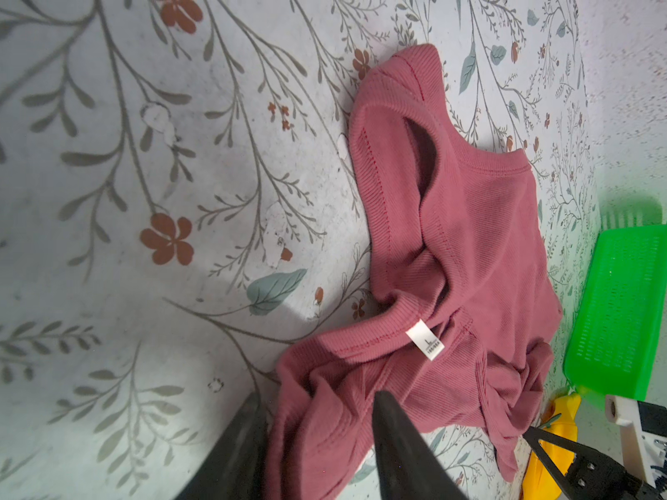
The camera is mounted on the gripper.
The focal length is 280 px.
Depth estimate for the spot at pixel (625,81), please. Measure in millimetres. about 416mm
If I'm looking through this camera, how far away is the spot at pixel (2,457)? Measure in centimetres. about 7.9cm
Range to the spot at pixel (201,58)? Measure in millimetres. about 97mm
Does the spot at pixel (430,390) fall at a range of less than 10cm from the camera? no
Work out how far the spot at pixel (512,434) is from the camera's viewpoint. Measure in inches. about 12.3in
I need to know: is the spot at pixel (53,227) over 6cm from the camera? yes
